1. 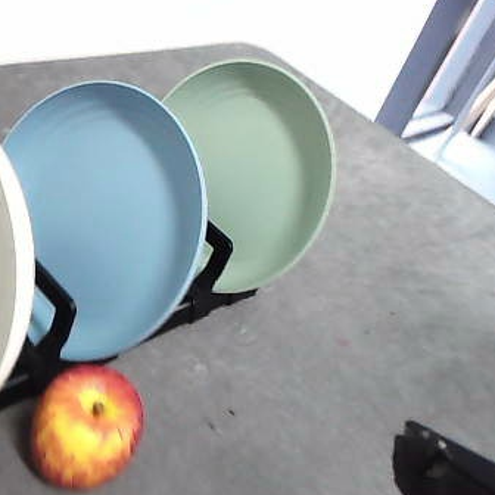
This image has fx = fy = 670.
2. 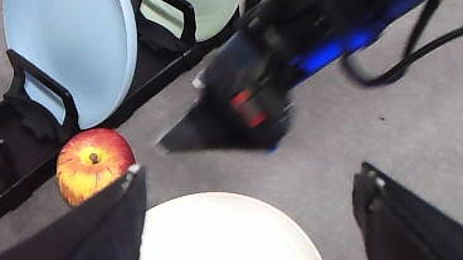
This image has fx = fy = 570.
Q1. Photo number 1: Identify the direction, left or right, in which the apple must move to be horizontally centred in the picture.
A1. right

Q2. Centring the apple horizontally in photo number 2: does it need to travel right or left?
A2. right

